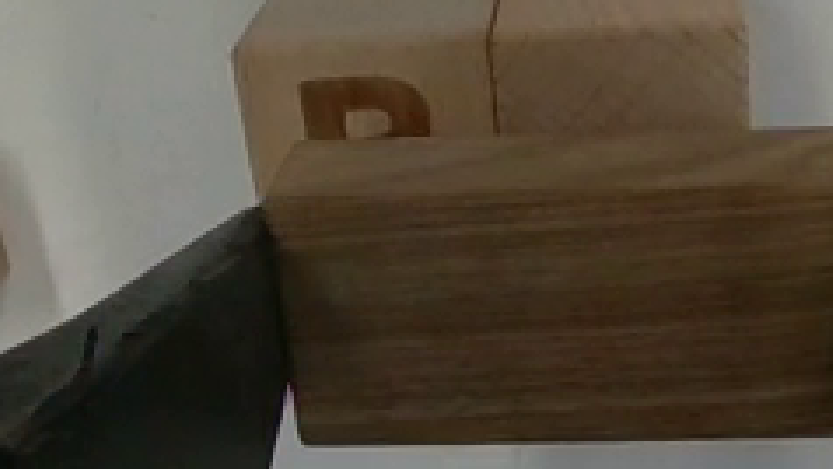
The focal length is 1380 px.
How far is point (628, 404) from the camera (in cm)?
14.1
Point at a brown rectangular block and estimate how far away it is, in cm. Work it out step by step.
Position in the image: (652, 285)
Edge pixels: (565, 139), (573, 440)
Apparent span = sqrt((573 - 565)^2 + (440 - 139)^2) = 301 px
Real span ≈ 3.1 cm
Depth = focal length * real span / apparent span = 1380 * 3.1 / 301 = 14.2 cm
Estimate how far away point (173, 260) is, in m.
0.127
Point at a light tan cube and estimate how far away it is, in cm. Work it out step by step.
Position in the image: (358, 50)
Edge pixels: (240, 88), (485, 47)
Apparent span = sqrt((485 - 240)^2 + (88 - 47)^2) = 248 px
Real span ≈ 2.9 cm
Depth = focal length * real span / apparent span = 1380 * 2.9 / 248 = 16.1 cm
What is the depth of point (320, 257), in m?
0.137
